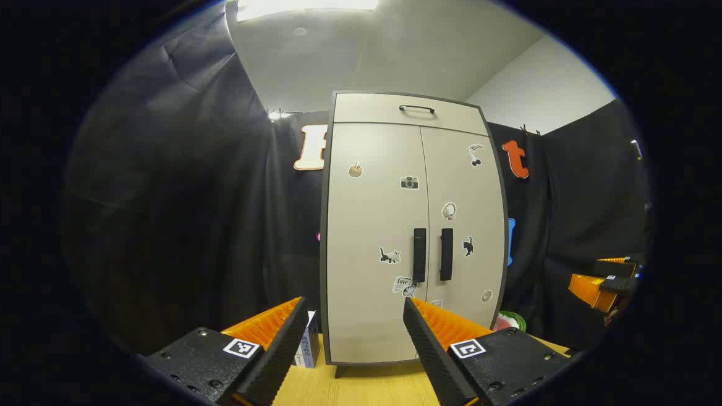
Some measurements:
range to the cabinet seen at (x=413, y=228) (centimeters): 46.2
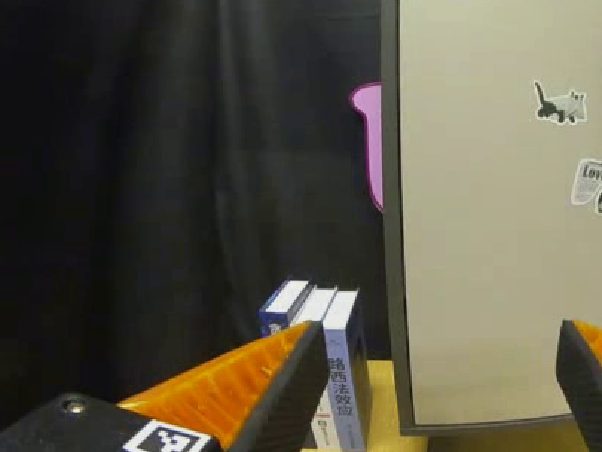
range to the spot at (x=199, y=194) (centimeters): 88.6
